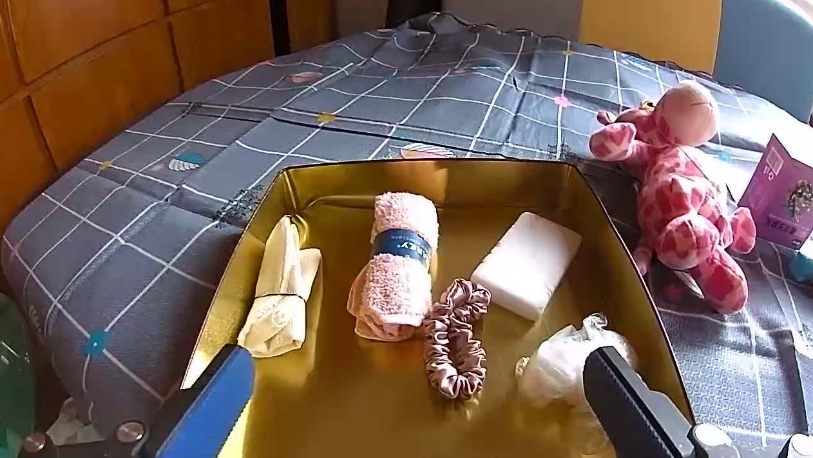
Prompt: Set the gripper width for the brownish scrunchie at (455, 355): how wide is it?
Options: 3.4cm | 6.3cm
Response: 3.4cm

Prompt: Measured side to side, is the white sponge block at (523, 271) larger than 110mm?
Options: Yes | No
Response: No

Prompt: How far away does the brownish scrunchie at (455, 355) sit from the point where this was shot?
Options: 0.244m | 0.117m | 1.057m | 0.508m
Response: 0.244m

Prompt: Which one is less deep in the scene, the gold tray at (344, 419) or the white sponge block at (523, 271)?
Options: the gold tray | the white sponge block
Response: the gold tray

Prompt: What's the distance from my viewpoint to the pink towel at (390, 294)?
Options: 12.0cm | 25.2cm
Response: 25.2cm

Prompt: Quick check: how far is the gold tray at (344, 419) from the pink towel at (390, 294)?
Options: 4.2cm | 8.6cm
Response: 8.6cm

